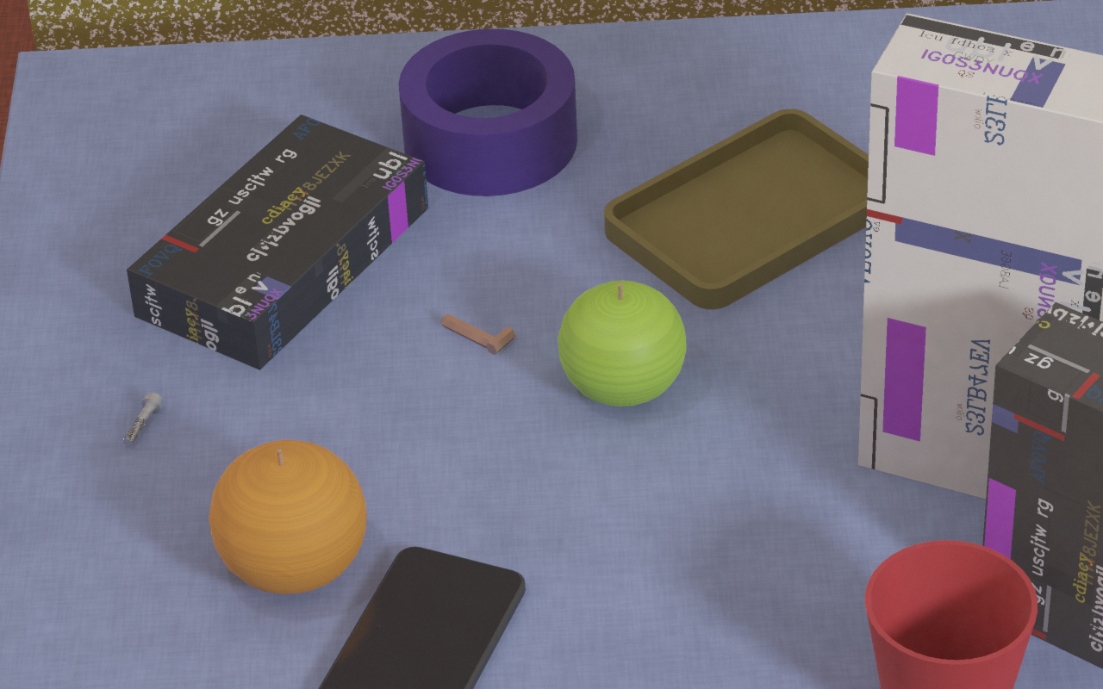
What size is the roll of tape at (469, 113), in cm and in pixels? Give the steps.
Actual size ≈ 10.7 cm
Endpoints: (402, 119), (575, 105)
Size in pixels = sqrt((575 - 402)^2 + (119 - 105)^2) = 174 px
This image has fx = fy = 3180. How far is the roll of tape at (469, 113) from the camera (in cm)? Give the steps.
Depth = focal length * actual size / size in pixels = 3180 * 10.7 / 174 = 195.6 cm
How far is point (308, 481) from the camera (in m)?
1.68
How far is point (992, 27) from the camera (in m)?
2.08
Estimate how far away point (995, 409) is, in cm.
159.2
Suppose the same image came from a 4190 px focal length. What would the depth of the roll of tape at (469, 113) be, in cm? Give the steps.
Depth = focal length * actual size / size in pixels = 4190 * 10.7 / 174 = 257.7 cm
